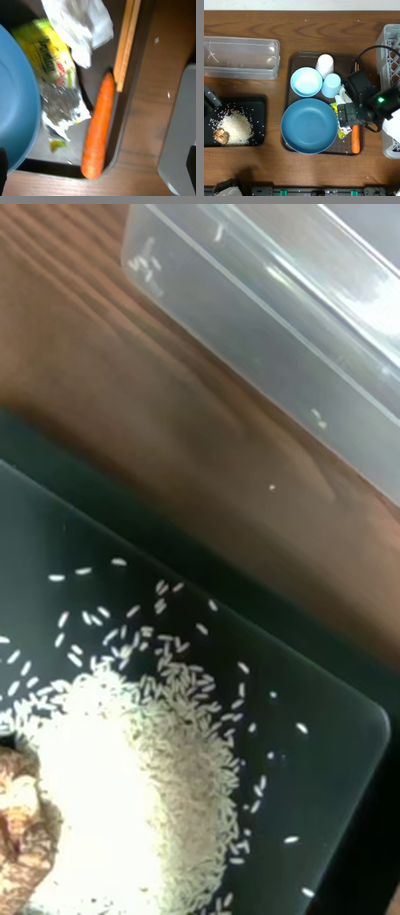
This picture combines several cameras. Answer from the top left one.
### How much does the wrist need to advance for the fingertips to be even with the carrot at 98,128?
106 mm

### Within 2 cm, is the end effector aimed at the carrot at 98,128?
No

